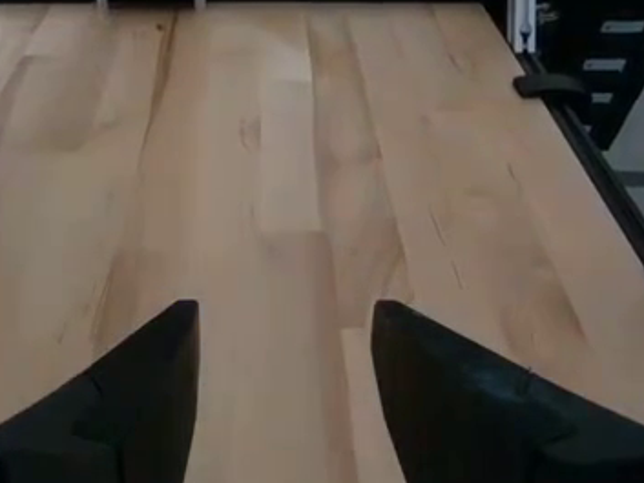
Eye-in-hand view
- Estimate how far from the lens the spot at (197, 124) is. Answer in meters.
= 0.483
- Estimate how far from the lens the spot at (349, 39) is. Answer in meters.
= 0.609
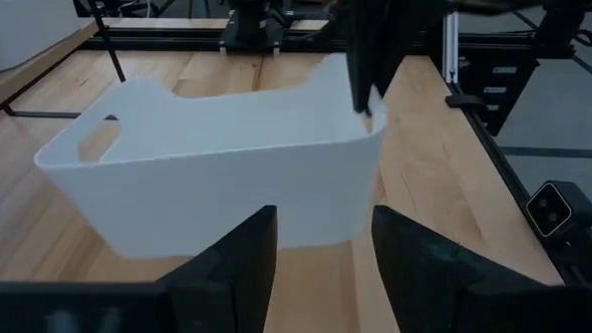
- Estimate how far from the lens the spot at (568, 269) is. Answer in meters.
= 0.311
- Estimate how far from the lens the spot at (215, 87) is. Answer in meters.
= 0.568
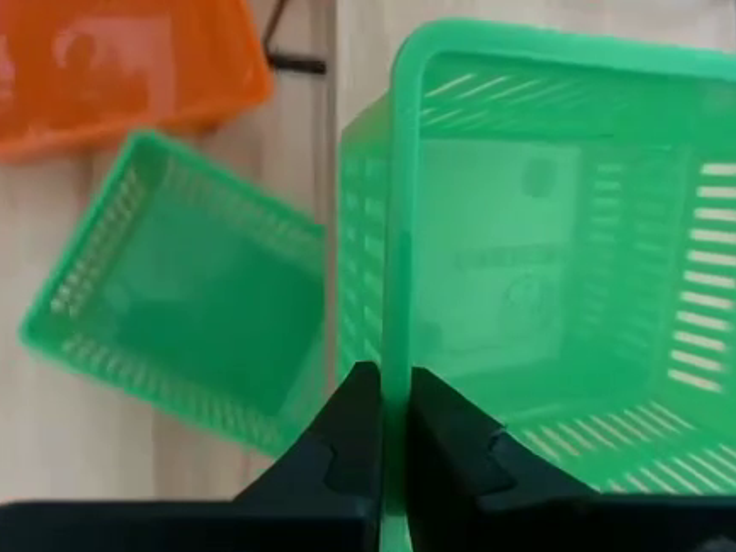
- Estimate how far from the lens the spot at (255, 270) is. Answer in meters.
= 0.319
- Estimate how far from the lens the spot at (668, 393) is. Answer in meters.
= 0.199
